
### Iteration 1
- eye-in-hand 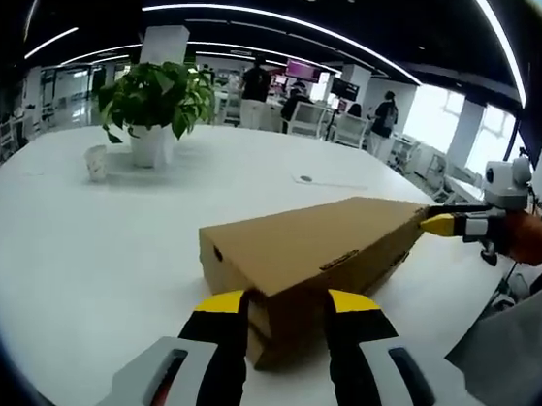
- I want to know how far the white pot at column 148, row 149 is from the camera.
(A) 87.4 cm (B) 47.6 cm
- B
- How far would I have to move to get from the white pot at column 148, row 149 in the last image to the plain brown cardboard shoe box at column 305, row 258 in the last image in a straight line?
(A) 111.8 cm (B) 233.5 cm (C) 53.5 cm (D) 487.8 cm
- C

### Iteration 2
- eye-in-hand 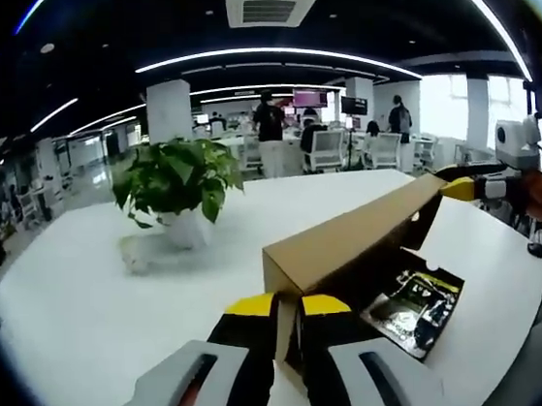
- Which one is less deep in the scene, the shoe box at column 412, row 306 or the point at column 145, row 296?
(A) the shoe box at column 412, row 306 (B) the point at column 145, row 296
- A

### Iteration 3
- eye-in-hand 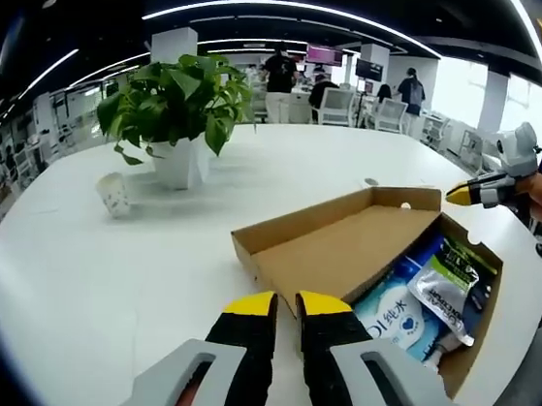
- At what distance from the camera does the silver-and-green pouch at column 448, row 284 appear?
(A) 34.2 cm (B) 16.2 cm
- B
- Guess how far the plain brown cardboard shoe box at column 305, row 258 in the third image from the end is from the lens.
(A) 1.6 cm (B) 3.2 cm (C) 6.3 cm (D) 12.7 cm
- D

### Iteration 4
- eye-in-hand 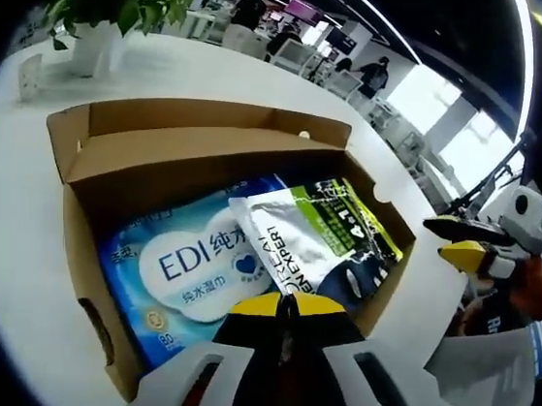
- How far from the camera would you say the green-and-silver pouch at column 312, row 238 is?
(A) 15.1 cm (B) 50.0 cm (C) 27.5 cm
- A
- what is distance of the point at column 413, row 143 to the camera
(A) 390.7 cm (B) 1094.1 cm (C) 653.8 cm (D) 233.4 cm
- A
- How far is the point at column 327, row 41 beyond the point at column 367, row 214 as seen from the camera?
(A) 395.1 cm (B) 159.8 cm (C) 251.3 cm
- C
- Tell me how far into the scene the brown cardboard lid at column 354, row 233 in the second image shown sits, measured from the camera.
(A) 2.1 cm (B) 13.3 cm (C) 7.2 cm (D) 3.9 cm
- B
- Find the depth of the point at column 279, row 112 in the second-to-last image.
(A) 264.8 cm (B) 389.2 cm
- A
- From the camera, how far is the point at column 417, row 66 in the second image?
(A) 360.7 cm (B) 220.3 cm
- A
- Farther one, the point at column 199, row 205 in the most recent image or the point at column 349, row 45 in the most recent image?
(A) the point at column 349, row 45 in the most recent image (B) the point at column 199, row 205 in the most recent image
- A
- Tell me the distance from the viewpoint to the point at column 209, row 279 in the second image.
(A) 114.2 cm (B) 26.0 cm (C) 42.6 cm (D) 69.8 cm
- C
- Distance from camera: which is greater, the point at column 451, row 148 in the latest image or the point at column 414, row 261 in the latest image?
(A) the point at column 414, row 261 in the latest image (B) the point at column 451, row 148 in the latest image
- B
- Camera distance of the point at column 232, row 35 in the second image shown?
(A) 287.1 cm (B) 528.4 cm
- A
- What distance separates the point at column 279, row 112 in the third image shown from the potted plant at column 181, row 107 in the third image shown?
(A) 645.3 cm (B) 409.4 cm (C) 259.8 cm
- C
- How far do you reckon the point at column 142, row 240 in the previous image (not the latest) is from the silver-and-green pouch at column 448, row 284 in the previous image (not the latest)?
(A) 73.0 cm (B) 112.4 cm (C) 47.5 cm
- C
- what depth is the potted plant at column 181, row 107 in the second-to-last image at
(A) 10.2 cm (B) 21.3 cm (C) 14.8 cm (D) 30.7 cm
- D
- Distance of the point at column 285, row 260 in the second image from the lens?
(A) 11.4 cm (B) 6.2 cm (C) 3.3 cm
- A
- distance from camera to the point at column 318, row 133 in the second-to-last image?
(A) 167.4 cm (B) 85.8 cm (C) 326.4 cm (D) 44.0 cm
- B
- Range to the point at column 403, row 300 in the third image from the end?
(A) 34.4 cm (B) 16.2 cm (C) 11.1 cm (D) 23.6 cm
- D
